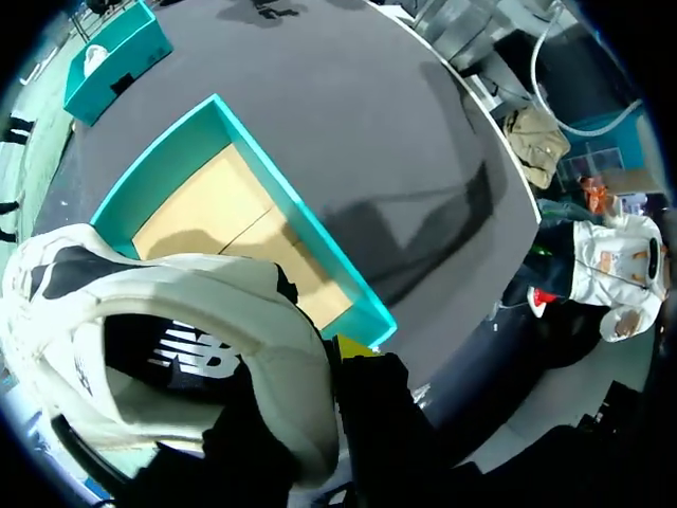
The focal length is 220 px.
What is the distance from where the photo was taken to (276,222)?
350 mm

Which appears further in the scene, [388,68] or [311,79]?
[388,68]

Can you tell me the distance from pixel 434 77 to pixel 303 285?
0.608 metres

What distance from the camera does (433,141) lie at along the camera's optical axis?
0.406 meters

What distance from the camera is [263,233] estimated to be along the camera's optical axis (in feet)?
1.137

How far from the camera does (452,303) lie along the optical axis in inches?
16.84

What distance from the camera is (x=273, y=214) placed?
1.142ft

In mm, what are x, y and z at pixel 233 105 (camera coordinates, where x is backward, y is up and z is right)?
(-328, 281, -186)

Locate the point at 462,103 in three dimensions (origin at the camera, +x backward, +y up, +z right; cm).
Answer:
(-42.6, 40.6, 35.7)

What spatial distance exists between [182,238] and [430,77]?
67.2cm

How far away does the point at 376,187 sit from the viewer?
384 mm

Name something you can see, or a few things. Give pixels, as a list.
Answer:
- teal shoebox [289,203]
- sneaker [160,318]

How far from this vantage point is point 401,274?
0.400 meters

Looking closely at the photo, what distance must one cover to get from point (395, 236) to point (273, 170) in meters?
0.256

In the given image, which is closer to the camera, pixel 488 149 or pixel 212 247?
pixel 212 247

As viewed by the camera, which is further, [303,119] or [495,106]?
[495,106]

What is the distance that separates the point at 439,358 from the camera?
43.1 centimetres

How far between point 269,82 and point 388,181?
12.37 inches
